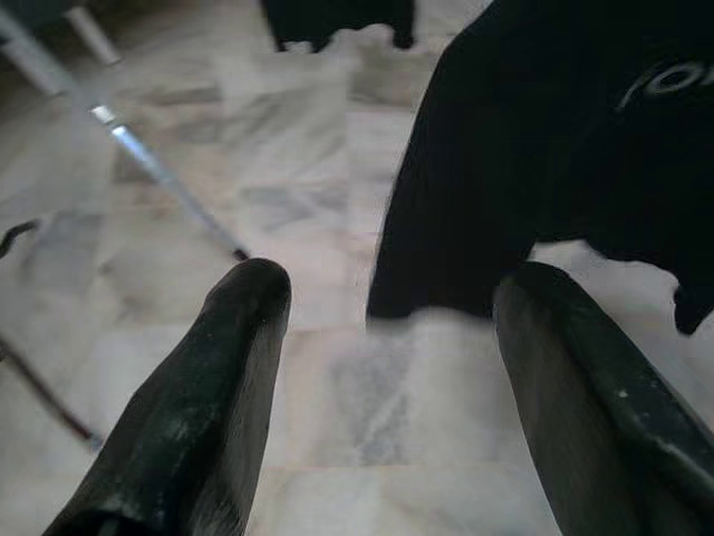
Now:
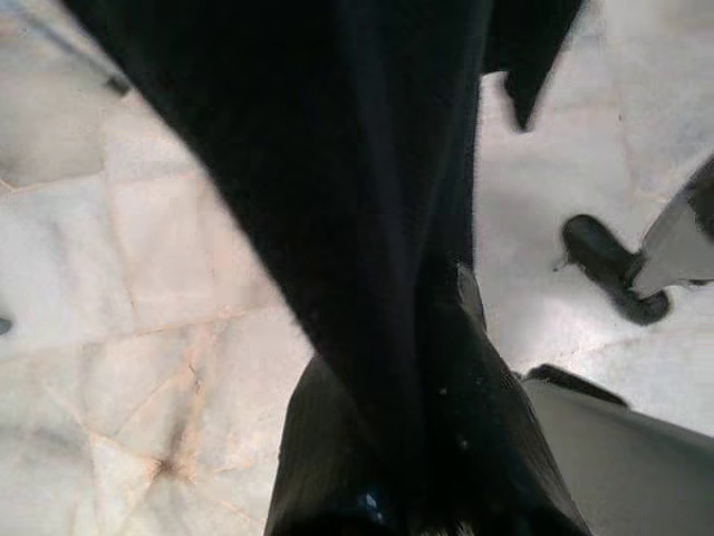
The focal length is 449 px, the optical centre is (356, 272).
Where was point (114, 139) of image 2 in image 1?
hidden
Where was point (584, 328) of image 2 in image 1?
out of view
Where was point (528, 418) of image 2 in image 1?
on the gripper
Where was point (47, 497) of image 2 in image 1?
out of view
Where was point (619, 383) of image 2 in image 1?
out of view
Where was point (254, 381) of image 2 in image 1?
out of view
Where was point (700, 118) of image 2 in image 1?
out of view
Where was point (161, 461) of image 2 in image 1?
out of view
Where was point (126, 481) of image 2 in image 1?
out of view
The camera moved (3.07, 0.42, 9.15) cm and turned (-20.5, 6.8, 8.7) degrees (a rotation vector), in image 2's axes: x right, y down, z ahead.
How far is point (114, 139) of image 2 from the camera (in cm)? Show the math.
Same point in image 1: hidden, so can't triangulate
Estimated depth ≈ 73.2 cm
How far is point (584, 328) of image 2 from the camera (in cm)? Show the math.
Same point in image 1: out of view, so can't triangulate
Estimated depth ≈ 63.3 cm
